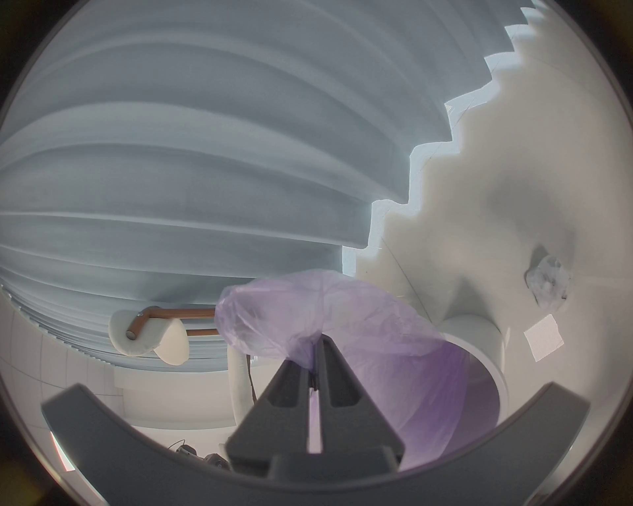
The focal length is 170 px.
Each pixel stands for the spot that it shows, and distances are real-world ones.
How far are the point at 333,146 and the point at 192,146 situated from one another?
0.897ft

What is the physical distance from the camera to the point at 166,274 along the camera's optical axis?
1.526ft

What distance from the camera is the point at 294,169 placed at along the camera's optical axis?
35.6 cm

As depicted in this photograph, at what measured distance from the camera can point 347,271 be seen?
646 mm

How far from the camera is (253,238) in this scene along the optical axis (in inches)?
19.10

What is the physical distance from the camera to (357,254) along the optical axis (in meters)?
0.609

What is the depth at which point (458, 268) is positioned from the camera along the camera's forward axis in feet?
1.105

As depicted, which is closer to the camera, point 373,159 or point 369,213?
point 373,159

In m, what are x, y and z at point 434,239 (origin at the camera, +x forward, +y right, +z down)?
(0.392, 0.312, -0.036)

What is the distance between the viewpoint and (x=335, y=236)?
491 mm

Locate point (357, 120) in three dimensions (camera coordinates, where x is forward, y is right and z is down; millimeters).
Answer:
(295, 87, -277)

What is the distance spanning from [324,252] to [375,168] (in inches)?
13.50

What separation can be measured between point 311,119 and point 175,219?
1.091ft

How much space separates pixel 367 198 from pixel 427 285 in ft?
1.003

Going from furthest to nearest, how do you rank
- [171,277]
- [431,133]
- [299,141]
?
[171,277] > [431,133] > [299,141]

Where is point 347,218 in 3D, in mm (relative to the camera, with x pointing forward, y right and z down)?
(497, 93, -105)

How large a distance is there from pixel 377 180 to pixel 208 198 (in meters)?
0.378

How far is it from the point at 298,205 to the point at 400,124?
317 mm

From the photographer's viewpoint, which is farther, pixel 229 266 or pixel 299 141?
pixel 229 266

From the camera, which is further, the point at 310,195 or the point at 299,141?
the point at 310,195

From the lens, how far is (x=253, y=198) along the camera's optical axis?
0.358m

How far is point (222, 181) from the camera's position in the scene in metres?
0.316

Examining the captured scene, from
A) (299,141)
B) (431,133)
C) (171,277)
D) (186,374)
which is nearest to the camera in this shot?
(299,141)
